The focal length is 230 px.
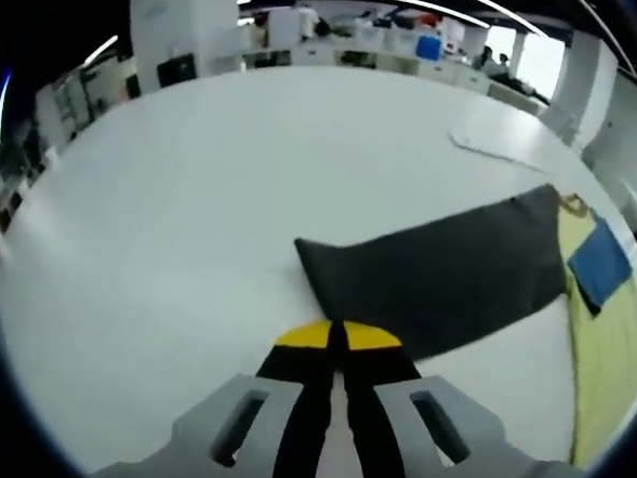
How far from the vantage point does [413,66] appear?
5.249 ft

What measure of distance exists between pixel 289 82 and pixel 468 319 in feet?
2.092

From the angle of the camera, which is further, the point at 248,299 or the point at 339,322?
the point at 248,299

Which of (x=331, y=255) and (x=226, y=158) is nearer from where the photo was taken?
(x=331, y=255)

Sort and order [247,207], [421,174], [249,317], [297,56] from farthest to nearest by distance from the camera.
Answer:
[297,56], [421,174], [247,207], [249,317]

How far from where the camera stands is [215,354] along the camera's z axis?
12.6 centimetres

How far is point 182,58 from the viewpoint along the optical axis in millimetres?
1350

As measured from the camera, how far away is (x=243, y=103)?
1.356ft

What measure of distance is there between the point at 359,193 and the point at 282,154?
0.114 metres

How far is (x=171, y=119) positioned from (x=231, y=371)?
1.790 feet

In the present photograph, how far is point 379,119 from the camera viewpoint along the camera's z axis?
338 millimetres

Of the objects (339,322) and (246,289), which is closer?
(339,322)

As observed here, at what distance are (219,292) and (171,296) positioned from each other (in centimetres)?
4.4

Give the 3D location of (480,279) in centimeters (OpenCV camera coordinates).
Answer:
(12.7, 3.4, 14.7)

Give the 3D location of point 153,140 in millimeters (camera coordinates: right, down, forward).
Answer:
(-336, -189, 340)

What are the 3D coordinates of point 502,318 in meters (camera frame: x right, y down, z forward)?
(0.139, 0.064, 0.127)

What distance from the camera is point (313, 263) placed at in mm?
135

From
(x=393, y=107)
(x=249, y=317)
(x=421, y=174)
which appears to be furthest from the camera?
(x=393, y=107)

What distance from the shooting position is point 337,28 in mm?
3417

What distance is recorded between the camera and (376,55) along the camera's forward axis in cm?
327.7

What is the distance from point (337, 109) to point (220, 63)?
2.341 m

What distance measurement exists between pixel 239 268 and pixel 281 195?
86mm

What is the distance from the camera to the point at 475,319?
0.129 m
